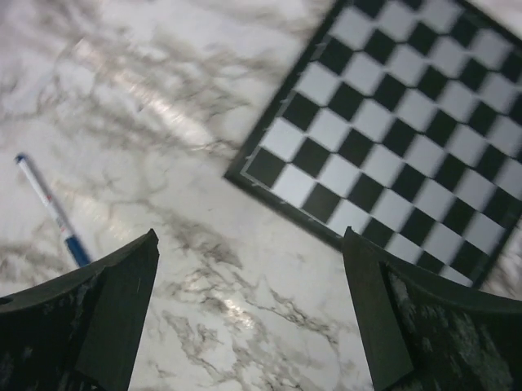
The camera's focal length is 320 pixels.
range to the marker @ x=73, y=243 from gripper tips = 10.9 inches
